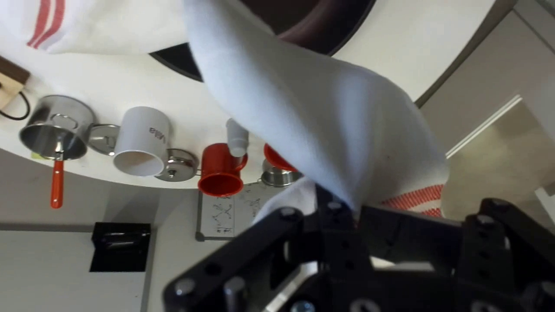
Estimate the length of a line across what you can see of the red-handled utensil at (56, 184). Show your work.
Real size ≈ 9.7 cm
Edge pixels: (56, 208), (58, 154)
Size in the image = √((58 − 56)² + (208 − 154)²) = 54 px
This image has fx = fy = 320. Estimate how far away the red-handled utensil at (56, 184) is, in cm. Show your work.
Depth = focal length × real size / size in the image = 320 × 9.7 / 54 = 57.5 cm
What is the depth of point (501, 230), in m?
0.111
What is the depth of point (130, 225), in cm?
146.6
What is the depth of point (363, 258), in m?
0.091
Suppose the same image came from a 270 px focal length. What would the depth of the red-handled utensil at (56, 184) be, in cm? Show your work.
Depth = focal length × real size / size in the image = 270 × 9.7 / 54 = 48.5 cm
